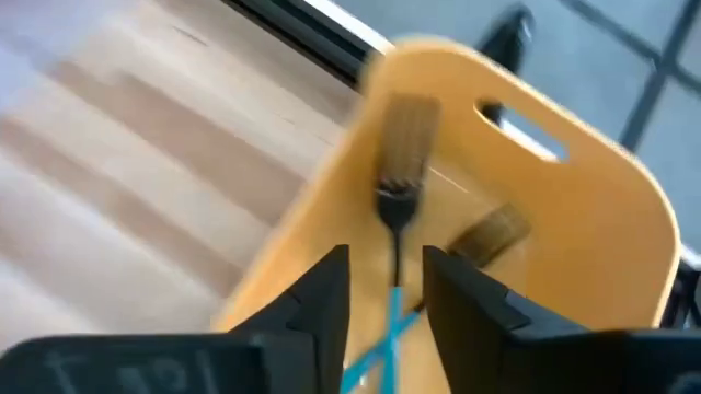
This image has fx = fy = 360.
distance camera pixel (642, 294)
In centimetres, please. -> 14.3 cm
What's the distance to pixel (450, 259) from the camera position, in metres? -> 0.093 m
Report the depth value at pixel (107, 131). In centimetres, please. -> 19.2 cm
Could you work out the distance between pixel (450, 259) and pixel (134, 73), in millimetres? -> 205 mm
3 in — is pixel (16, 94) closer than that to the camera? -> nope
